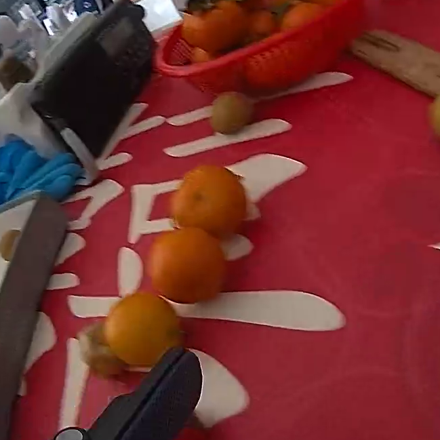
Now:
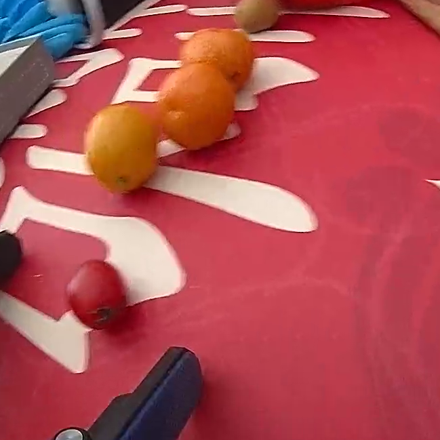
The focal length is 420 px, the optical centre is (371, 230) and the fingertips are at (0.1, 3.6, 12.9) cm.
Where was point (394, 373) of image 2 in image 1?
out of view
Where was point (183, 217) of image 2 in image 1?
[229, 340]
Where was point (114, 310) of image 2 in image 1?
[195, 436]
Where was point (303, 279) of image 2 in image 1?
[347, 371]
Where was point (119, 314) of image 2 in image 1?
[202, 438]
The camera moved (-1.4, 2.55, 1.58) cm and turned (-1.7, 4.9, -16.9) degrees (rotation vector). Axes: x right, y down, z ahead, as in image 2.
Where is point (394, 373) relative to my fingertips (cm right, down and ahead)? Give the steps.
Same point in image 1: out of view, so can't triangulate
Depth ~ 11.6 cm
Right of the camera ~ 0.7 cm
Down from the camera ~ 4.1 cm
From the fingertips = (right, down, depth) - fingertips = (0.7, 4.1, 11.6) - (0.1, 3.6, 12.9) = (0.6, 0.5, -1.3) cm
Would the fingertips close on that exact spot? yes
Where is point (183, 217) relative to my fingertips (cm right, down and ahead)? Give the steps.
Same point in image 1: (229, 340)
Lens distortion: too large to triangulate
Depth ~ 15.0 cm
Right of the camera ~ -7.2 cm
Down from the camera ~ -0.5 cm
From the fingertips = (right, down, depth) - fingertips = (-7.2, -0.5, 15.0) - (0.1, 3.6, 12.9) = (-7.3, -4.1, 2.1) cm
Would the fingertips close on that exact spot? no
